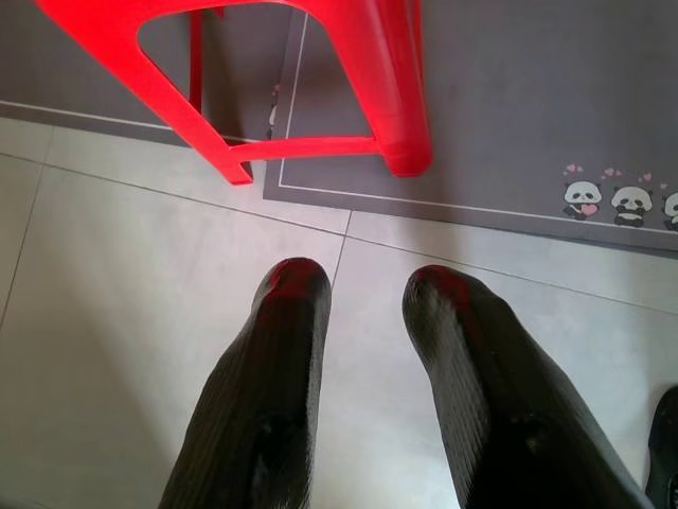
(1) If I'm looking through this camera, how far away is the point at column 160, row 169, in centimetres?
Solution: Maybe 76.0 centimetres.
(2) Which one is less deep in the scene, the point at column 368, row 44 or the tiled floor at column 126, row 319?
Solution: Should be the point at column 368, row 44.
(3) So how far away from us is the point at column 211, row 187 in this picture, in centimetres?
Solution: 74.3 centimetres from the camera.
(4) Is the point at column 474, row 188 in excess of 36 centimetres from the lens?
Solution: Yep
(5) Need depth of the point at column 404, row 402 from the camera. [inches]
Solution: 25.9 inches or so.
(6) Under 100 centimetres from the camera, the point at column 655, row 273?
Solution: Yep
